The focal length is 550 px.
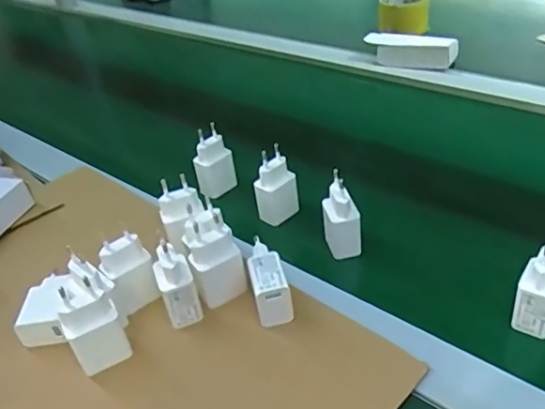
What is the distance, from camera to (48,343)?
1.475 feet

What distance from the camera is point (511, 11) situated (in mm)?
937

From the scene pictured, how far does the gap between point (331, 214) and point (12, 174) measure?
382 millimetres

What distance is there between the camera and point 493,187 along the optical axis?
0.839 m

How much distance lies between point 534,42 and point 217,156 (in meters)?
0.570

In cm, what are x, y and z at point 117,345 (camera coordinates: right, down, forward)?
(-11.9, 10.8, 42.5)

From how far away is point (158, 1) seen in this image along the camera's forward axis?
4.404ft

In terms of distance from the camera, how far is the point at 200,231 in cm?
45.2

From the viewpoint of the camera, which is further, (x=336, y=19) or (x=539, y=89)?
(x=336, y=19)

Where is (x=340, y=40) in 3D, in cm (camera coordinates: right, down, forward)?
(22.3, -54.2, 183.1)

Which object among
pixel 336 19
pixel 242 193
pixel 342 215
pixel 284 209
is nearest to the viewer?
pixel 342 215

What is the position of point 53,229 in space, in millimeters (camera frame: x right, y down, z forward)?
(-235, 27, 598)

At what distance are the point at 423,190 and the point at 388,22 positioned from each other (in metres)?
0.292

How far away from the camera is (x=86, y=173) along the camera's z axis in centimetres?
64.9

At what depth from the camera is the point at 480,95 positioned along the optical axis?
80.6 cm

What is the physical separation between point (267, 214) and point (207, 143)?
0.108 m

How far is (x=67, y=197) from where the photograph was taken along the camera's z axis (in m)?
0.627

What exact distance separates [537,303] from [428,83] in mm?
499

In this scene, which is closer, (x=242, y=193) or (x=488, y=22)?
(x=242, y=193)

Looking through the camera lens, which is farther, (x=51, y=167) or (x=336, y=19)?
(x=336, y=19)

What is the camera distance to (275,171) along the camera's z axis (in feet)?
1.813

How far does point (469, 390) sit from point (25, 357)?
34.4cm

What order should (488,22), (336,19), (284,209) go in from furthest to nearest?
(336,19)
(488,22)
(284,209)
